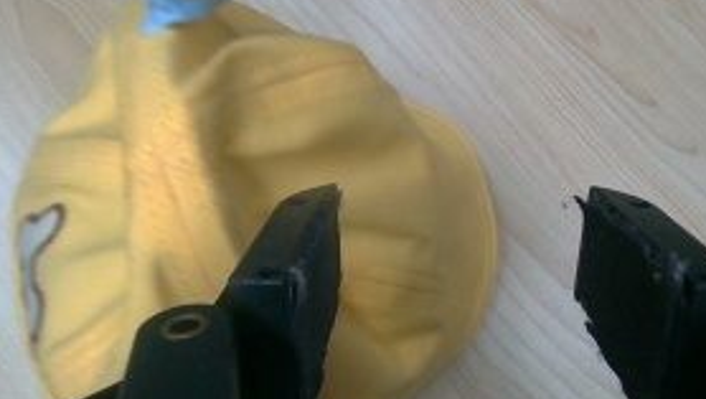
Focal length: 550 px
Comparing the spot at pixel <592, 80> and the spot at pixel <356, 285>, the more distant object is the spot at pixel <592, 80>.
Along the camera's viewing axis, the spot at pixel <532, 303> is 0.256 metres out.
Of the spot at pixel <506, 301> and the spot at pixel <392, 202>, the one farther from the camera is the spot at pixel <506, 301>.
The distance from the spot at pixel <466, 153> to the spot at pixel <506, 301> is 0.073 metres.
